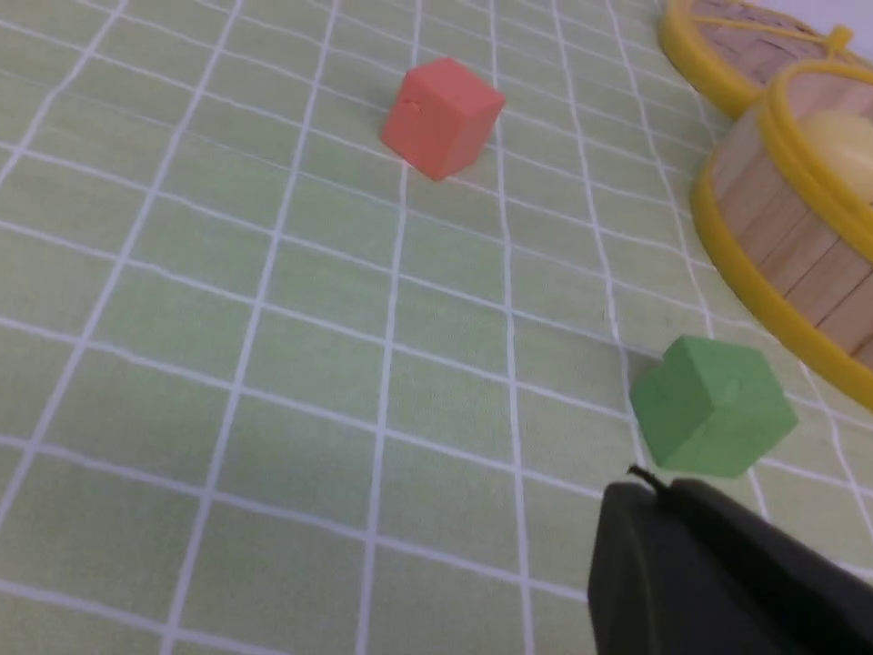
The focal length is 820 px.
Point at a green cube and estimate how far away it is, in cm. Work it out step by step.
Pixel: (713, 410)
Endpoints: (652, 455), (765, 359)
Apparent size = sqrt((765 - 652)**2 + (455 - 359)**2) = 148 px
Physical size ~ 5.3 cm
Depth = focal length * physical size / apparent size = 820 * 5.3 / 148 = 29.4 cm
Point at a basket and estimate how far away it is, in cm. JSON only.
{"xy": [809, 248], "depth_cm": 35.5}
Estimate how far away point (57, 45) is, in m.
0.346
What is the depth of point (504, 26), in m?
0.510
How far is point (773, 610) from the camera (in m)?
0.085
